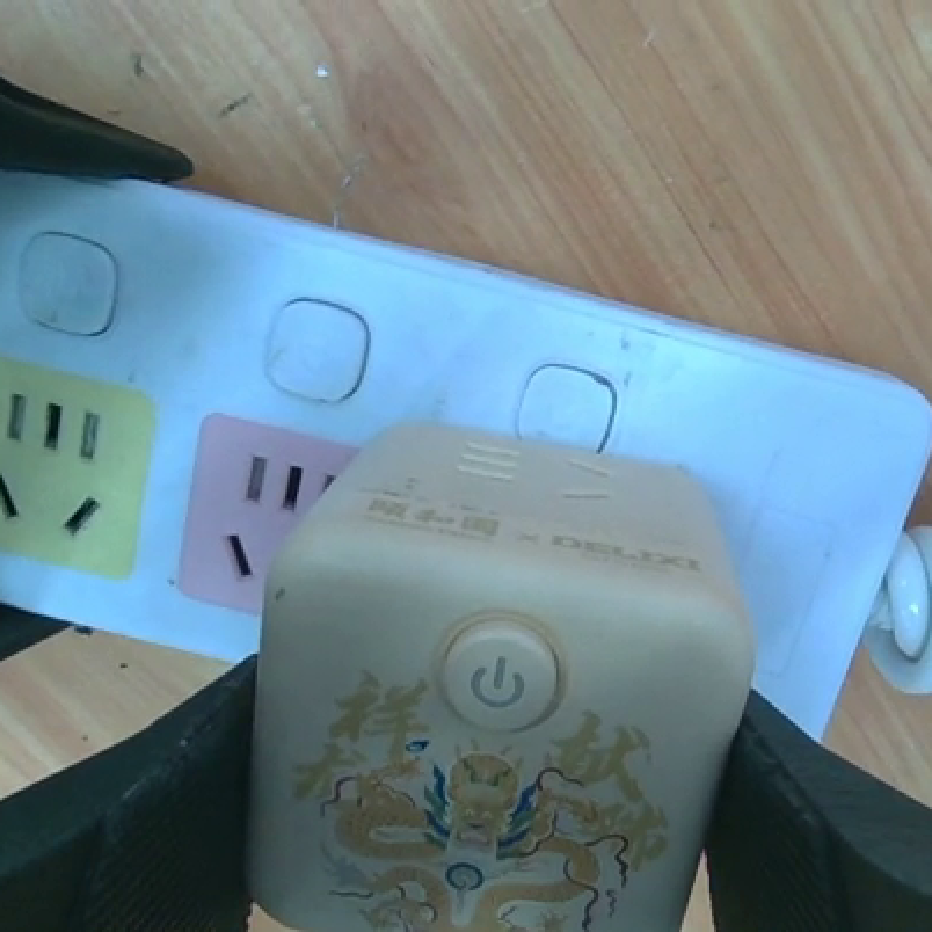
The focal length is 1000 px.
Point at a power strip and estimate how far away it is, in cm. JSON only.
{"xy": [12, 388], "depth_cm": 16.6}
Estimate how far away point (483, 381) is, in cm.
16.7
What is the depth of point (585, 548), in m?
0.117
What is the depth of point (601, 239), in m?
0.189
